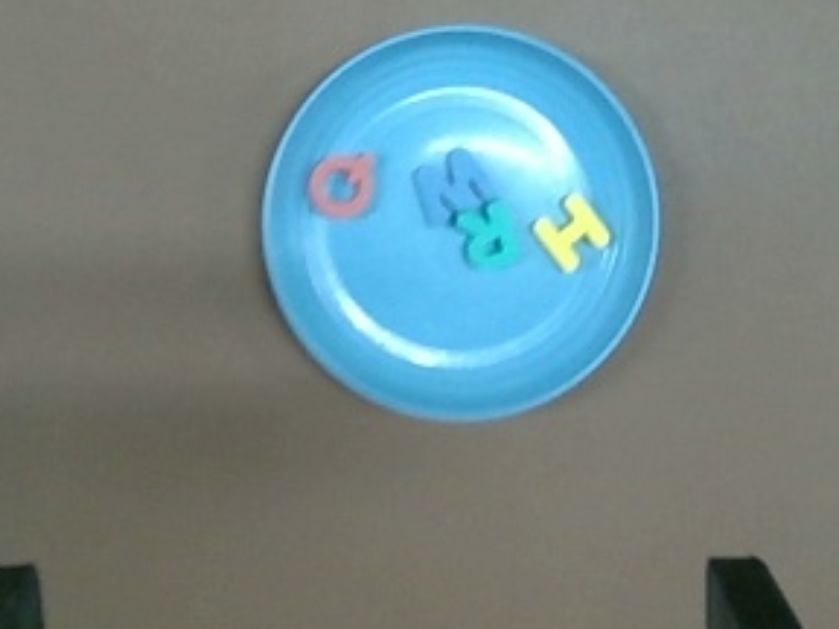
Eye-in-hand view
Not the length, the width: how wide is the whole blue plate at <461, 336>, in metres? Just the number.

0.200

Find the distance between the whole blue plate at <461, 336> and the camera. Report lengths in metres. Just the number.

0.582

